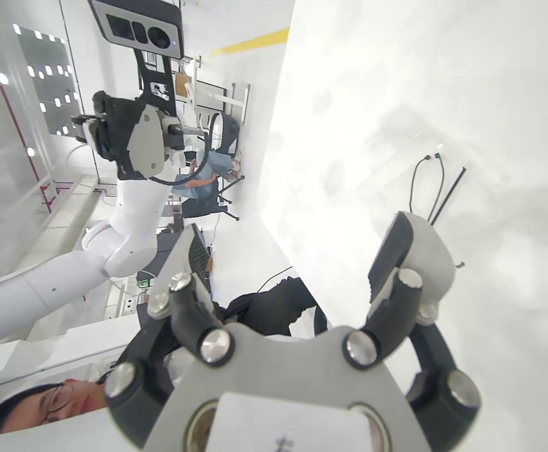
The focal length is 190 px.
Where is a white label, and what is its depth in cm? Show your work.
Position in the image: (248, 423)
Opposite edges: (214, 422), (367, 422)
Size in the image = 367 − 214 = 153 px
Actual size ≈ 3.6 cm
Distance from the camera = focal length × actual size ÷ size in the image = 190 × 3.6 ÷ 153 = 4.5 cm
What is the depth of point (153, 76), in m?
0.23
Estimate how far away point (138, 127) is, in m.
0.15
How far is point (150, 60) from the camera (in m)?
0.22
